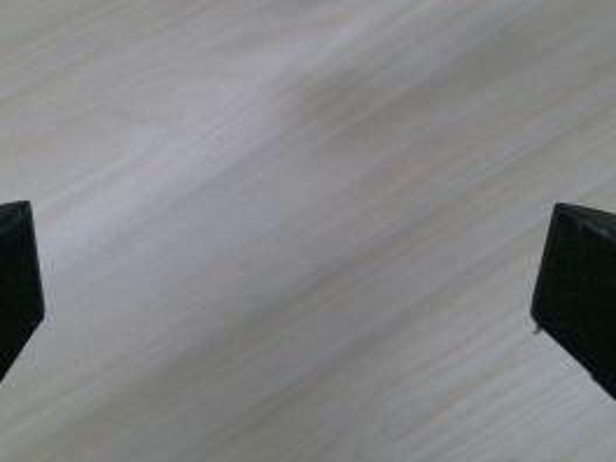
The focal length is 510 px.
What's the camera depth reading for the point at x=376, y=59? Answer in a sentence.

The point at x=376, y=59 has a depth from the camera of 10 in.

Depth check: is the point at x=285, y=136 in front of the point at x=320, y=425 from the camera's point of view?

No.

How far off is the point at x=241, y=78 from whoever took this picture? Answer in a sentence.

From where the picture was taken, the point at x=241, y=78 is about 9 in away.

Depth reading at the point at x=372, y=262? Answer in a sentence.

Relative to the camera, the point at x=372, y=262 sits at a depth of 8 in.

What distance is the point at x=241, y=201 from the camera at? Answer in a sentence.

From the look of it, the point at x=241, y=201 is 9 in from the camera.

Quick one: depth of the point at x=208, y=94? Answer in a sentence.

The point at x=208, y=94 lies at roughly 9 in from the camera.

